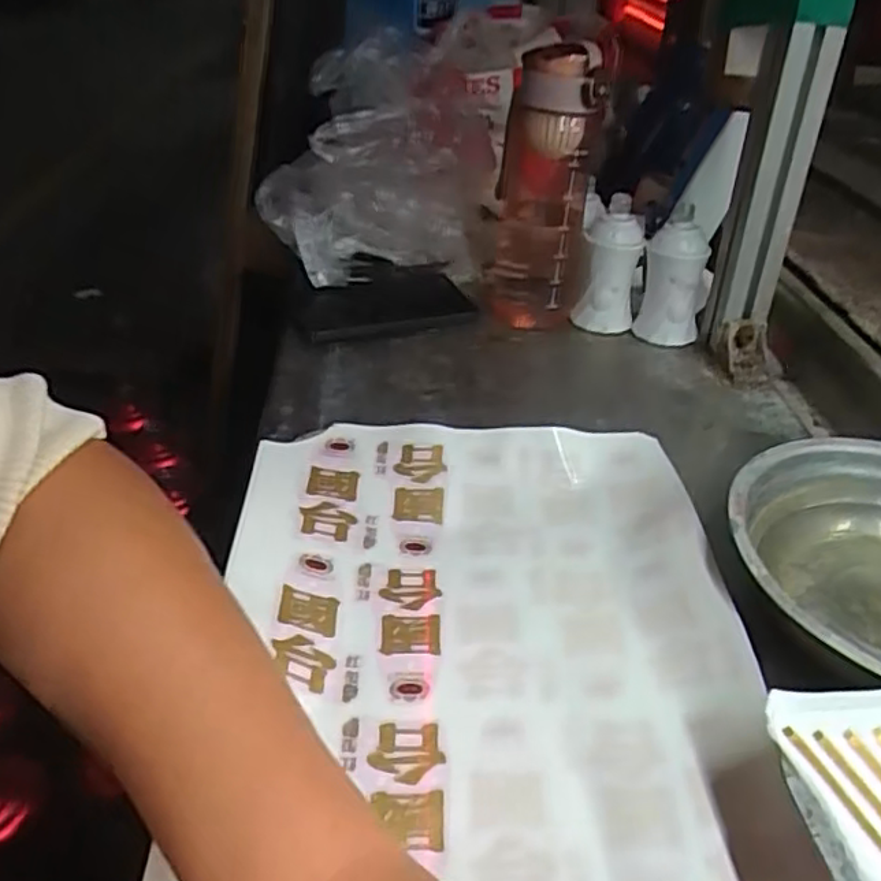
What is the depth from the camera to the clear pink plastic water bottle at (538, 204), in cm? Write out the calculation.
Edges: (566, 42), (524, 330)
Real size parallel to the image plane ≈ 26.0 cm
Apparent size = √((566 − 524)² + (330 − 42)²) = 291 px
Focal length ≈ 760 px
Distance from the camera = focal length × real size ÷ apparent size = 760 × 26.0 ÷ 291 = 67.9 cm
